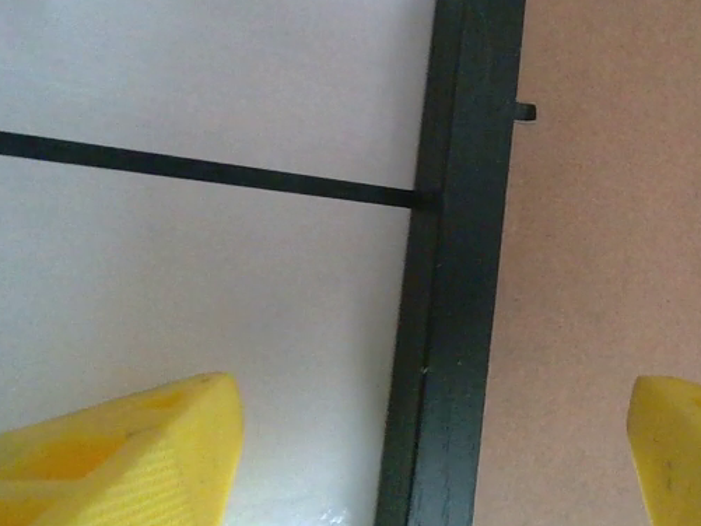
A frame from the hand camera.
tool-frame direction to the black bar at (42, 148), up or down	Up.
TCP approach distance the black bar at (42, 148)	0.02 meters.
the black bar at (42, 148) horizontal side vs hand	Left.
